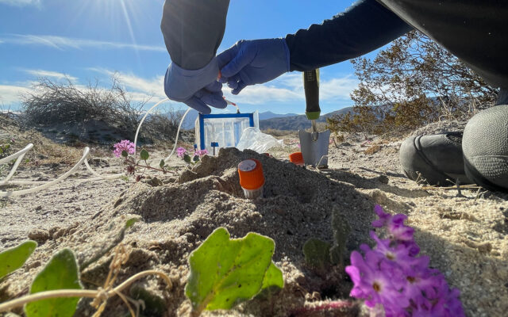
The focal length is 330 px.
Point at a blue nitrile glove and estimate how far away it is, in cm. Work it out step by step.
Position in the image: (253, 63)
Endpoints: (221, 73), (288, 51)
Apparent size = √((288 - 221)² + (73 - 51)²) = 71 px
Actual size ≈ 17.5 cm
Distance = focal length · actual size / apparent size = 330 · 17.5 / 71 = 81.3 cm
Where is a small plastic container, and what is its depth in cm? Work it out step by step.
Position in the image: (251, 177)
Endpoints: (248, 159), (254, 198)
Apparent size = √((254 - 248)² + (198 - 159)²) = 39 px
Actual size ≈ 5.8 cm
Distance = focal length · actual size / apparent size = 330 · 5.8 / 39 = 49.1 cm
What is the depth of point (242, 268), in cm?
31.0
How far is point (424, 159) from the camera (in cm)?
72.0
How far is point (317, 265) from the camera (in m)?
0.36
